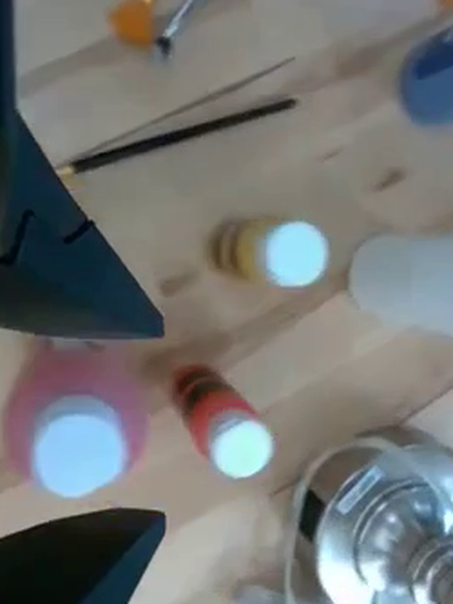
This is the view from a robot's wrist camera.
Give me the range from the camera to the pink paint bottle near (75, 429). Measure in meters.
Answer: Roughly 0.172 m from the viewpoint.
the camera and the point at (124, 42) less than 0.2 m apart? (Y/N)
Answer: N
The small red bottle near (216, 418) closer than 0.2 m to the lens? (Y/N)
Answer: N
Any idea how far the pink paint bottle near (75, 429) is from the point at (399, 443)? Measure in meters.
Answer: The distance is about 0.245 m.
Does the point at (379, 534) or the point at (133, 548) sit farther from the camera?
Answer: The point at (379, 534) is more distant.
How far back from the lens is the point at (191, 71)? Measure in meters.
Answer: Roughly 0.330 m from the viewpoint.
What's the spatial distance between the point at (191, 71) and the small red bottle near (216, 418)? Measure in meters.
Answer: It's about 0.185 m.
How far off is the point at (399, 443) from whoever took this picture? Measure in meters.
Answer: That's 0.358 m.
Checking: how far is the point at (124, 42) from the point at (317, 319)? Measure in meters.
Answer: Somewhere around 0.184 m.
